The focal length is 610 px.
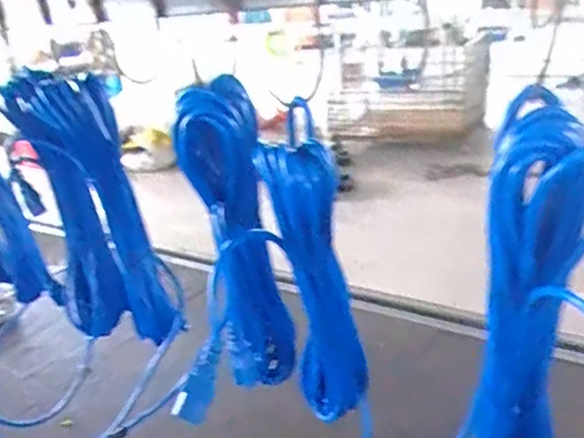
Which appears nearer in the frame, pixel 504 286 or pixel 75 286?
pixel 504 286

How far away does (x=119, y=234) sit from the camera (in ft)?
2.361

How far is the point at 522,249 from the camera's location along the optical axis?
417mm

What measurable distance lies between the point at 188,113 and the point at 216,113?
0.028m

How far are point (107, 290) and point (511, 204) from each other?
0.567m

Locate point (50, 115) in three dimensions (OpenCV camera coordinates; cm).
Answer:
(-27.7, -11.9, 69.9)

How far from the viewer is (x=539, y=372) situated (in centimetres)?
49.1

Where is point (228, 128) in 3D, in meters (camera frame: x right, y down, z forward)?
(-0.059, -0.084, 0.563)

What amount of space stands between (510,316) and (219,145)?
0.969 feet

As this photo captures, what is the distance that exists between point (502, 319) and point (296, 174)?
0.191 m

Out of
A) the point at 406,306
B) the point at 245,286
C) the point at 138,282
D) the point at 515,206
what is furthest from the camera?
the point at 406,306

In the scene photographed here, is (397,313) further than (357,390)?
Yes

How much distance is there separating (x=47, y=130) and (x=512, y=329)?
544 mm

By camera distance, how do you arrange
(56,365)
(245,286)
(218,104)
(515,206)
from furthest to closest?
(56,365) > (245,286) > (218,104) > (515,206)

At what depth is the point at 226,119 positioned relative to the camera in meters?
0.557

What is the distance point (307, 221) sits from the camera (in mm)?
516

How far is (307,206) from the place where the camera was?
1.644ft

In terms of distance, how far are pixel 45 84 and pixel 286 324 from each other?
378 mm

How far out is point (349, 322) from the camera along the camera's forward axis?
0.620 meters

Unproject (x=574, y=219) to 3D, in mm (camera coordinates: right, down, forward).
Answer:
(188, 0, 405)

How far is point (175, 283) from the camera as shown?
2.588 ft

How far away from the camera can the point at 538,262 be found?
42.0 cm

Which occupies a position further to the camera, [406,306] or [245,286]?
[406,306]
